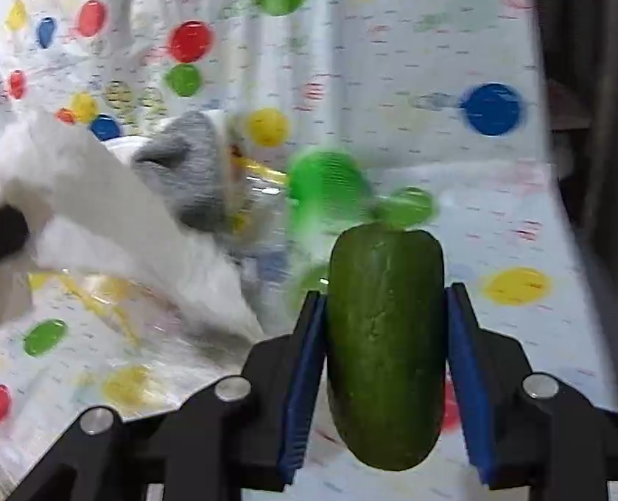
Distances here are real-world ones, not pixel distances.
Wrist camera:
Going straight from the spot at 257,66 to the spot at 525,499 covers 0.395 meters.
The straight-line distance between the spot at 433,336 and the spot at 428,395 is 0.015 meters.
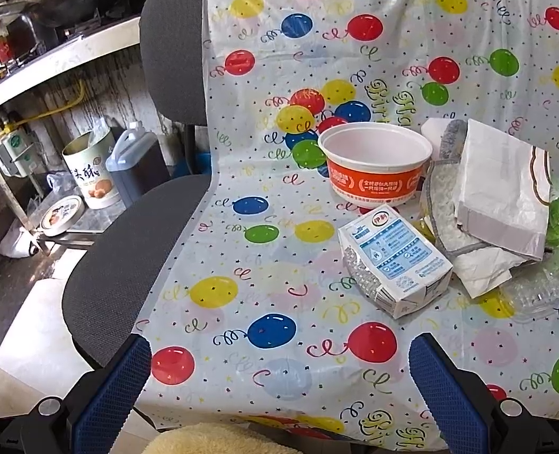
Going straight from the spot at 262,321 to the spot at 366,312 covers 0.100 meters.
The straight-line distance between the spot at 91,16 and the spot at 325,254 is 0.858 meters.
